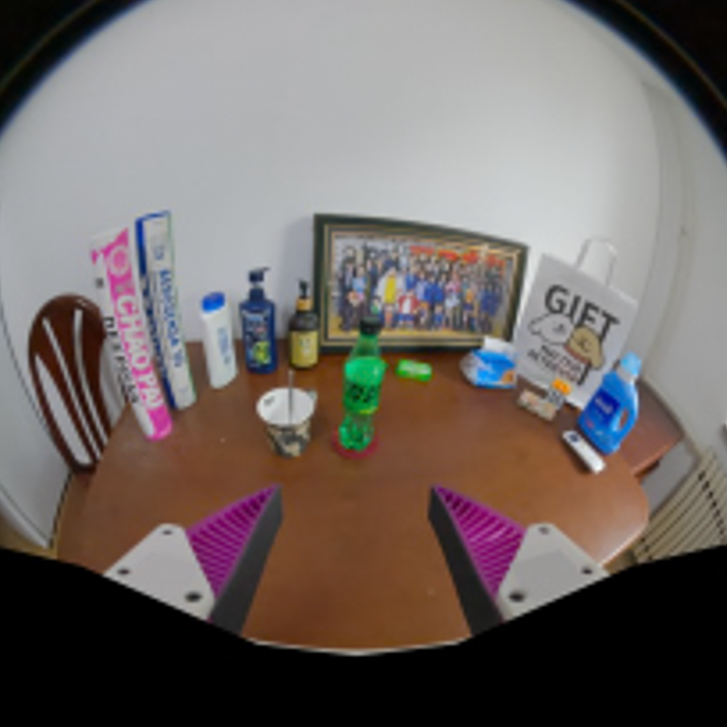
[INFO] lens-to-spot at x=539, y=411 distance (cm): 68.3
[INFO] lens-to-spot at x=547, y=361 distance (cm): 75.8
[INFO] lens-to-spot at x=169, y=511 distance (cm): 38.2
